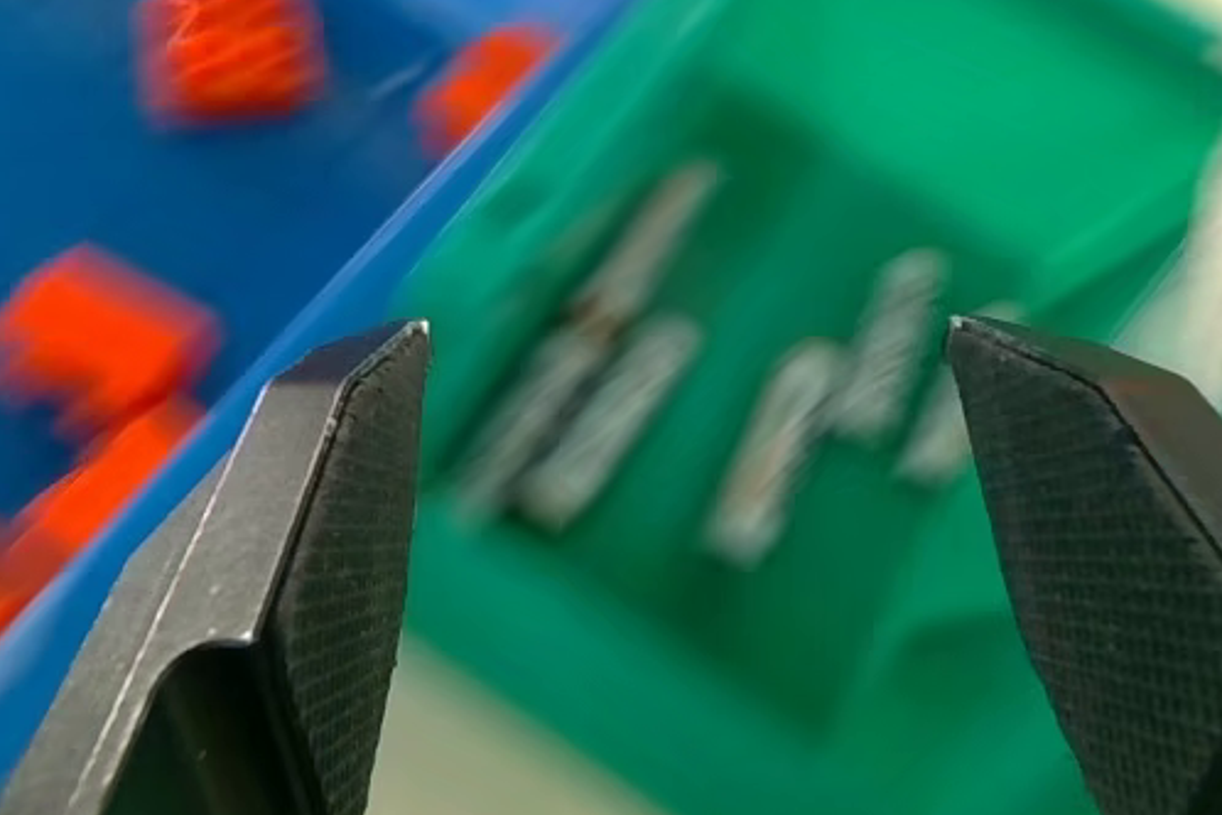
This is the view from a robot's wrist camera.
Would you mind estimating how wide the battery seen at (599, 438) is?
Approximately 1.3 centimeters
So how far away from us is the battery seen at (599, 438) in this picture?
Approximately 19.6 centimeters
